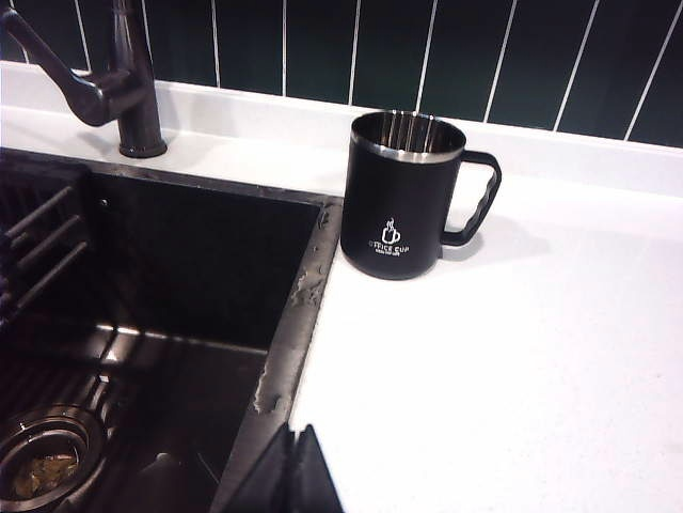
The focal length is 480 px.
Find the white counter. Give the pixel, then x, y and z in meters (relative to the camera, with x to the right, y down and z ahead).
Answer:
[512,353], at (0.113, 0.067, 0.332)

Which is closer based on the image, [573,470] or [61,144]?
[573,470]

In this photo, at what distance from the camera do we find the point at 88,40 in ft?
1.803

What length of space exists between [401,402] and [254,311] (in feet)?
0.933

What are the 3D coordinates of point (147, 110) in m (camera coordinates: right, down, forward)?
(-0.208, -0.150, 0.508)

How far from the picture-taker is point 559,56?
1.657 ft

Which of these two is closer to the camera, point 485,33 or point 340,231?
point 340,231

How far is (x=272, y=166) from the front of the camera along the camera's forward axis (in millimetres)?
536

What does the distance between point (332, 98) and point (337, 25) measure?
0.254 ft

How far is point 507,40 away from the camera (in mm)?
503

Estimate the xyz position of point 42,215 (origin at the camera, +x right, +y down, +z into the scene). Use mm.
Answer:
(-275, -36, 439)

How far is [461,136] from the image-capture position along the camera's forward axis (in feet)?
1.170

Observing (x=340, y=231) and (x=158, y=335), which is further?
(x=158, y=335)

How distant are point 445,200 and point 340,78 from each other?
257 mm

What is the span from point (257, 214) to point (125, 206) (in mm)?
136

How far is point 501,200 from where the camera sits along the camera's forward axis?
52.2cm

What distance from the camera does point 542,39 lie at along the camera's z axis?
498 mm

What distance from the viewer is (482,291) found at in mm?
386
